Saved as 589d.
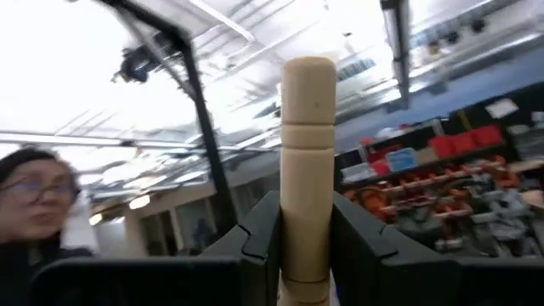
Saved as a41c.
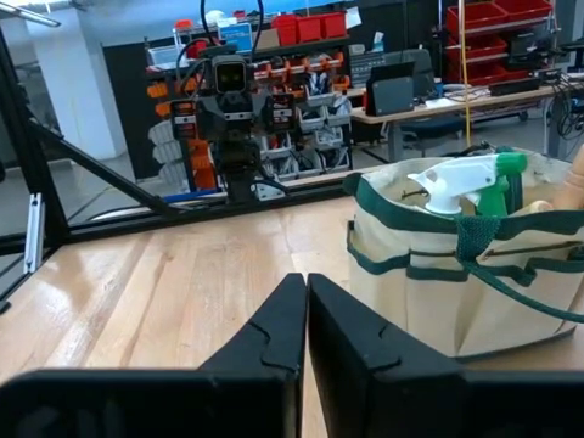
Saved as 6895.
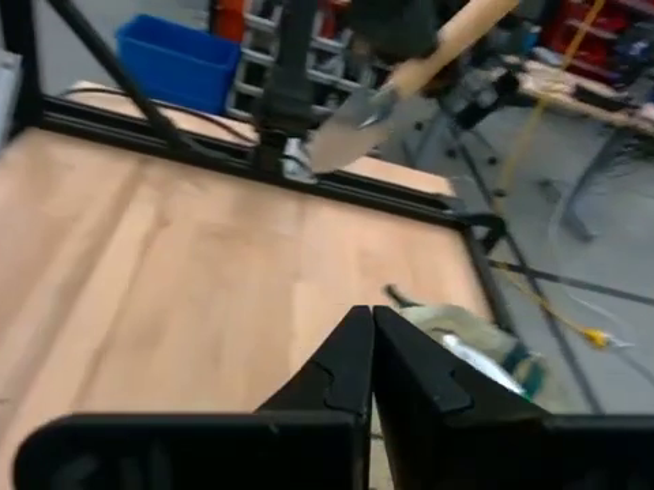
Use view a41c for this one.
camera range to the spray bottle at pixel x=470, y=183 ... 31 cm
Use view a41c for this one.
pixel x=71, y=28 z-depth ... 471 cm
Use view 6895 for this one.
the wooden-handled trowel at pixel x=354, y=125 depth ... 28 cm
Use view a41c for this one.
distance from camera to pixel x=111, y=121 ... 504 cm
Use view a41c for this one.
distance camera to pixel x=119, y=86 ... 386 cm
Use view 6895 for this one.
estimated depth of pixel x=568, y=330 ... 213 cm
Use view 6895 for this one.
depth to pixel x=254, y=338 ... 50 cm
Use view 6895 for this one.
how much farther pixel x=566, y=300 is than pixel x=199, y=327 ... 183 cm
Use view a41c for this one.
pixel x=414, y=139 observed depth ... 318 cm
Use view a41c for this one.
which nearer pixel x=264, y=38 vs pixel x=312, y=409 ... Pixel x=312, y=409
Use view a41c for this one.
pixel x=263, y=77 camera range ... 224 cm
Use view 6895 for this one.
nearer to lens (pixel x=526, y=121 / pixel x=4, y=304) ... Pixel x=4, y=304
